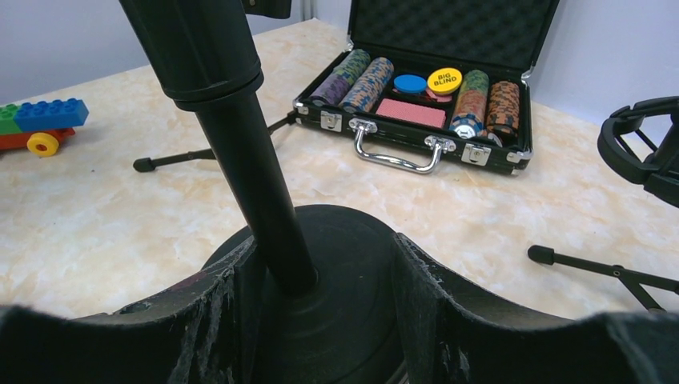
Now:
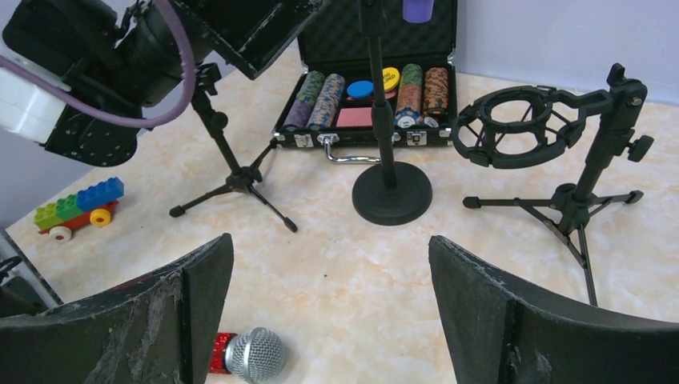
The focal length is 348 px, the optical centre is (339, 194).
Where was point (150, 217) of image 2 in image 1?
[109, 162]
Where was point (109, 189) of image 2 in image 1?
[65, 111]
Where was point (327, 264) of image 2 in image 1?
hidden
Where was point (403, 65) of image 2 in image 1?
[468, 70]
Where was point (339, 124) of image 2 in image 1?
[379, 113]
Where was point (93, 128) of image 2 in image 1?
moved
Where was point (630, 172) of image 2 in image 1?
out of view
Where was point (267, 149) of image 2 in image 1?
[281, 121]
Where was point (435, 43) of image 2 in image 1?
[512, 55]
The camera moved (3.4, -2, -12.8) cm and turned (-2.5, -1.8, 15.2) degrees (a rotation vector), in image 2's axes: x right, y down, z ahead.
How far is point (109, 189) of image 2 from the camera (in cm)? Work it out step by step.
In image 1: (65, 111)
Lens distortion: small
Corrected for the turn = (65, 111) rotated by (2.5, 1.8, -15.2) degrees = (67, 170)
Disparity in x = 67 - 109 = -42 px
Pixels from centre = 67 - 339 = -272 px
Depth = (focal length · move right - pixels from centre · move ahead) / disparity = (348 · 3.4 - (-272) · (-12.8)) / (-42) = (1183.2 - 3481.6) / (-42) = -2298.4 / (-42) = 54.7 cm
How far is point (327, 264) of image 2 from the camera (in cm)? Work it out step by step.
In image 1: hidden, so can't triangulate
Estimated depth ≈ 43.0 cm
